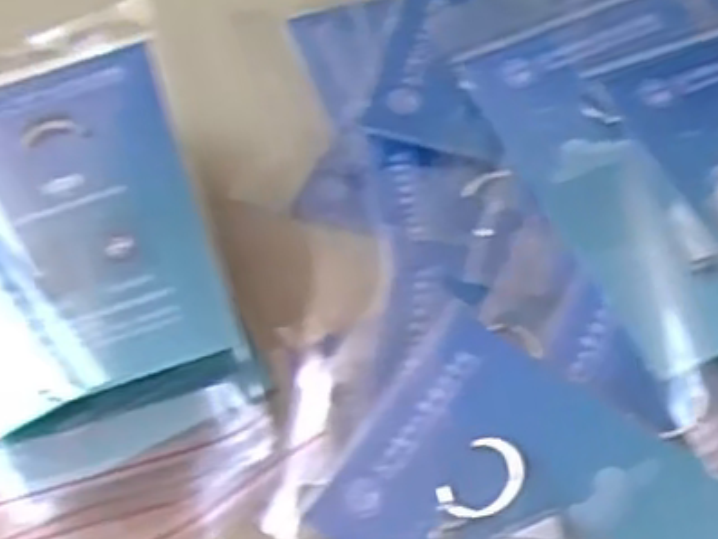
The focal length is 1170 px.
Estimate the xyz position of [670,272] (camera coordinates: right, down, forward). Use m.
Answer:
(0.093, 0.001, 0.347)

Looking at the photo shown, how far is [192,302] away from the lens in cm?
37.9

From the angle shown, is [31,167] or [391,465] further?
[31,167]

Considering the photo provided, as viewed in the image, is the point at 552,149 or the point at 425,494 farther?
the point at 552,149

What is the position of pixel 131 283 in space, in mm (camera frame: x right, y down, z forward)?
(-72, 5, 385)

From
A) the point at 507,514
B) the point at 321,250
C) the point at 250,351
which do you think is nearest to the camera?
the point at 507,514

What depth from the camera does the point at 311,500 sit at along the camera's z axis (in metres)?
0.352

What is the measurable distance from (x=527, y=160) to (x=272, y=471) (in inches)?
5.06

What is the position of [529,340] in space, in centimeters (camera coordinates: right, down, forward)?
(5.2, 2.2, 35.9)

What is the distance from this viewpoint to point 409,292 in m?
0.379

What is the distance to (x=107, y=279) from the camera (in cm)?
38.6

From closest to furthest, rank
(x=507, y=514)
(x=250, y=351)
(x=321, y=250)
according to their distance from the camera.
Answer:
(x=507, y=514), (x=250, y=351), (x=321, y=250)

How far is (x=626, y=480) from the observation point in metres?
0.331

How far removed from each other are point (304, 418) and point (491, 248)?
0.081 metres

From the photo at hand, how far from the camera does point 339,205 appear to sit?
0.417 metres

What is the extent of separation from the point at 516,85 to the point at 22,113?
174 mm

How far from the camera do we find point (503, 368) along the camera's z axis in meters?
0.356

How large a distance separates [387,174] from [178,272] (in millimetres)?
83

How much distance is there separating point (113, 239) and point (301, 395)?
0.082 m

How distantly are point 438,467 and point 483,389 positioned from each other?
0.092 feet

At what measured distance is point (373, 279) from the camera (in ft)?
1.273

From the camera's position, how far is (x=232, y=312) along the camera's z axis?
0.377 m
